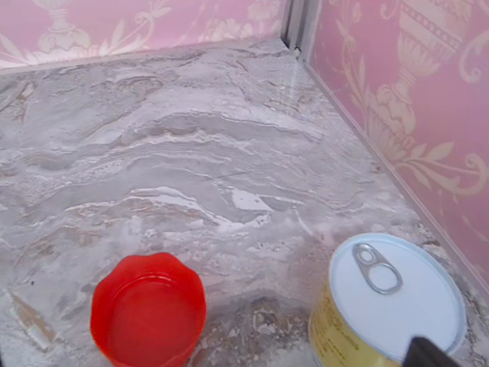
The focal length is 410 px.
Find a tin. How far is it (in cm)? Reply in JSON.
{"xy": [398, 294], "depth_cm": 23.5}
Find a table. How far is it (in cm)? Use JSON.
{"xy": [118, 152], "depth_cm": 40.4}
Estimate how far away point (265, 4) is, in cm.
57.7
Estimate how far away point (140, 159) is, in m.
0.40
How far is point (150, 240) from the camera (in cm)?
33.0
